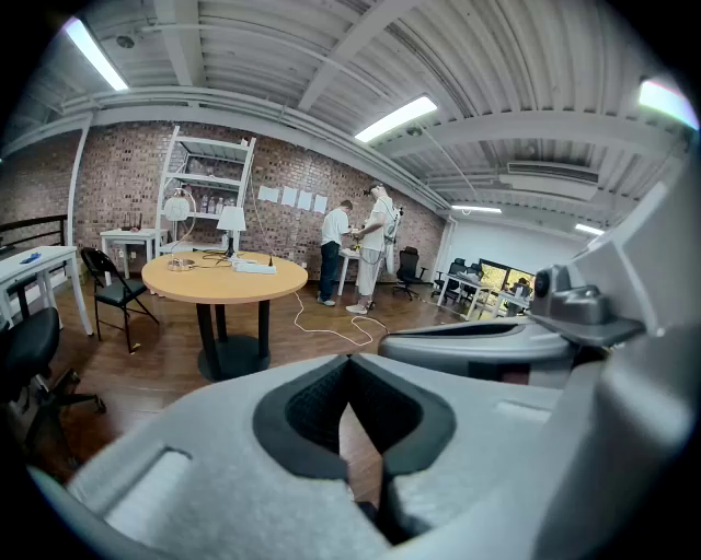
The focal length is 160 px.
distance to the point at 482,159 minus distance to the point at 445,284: -4 ft
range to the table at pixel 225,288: 2 ft
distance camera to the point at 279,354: 4 ft
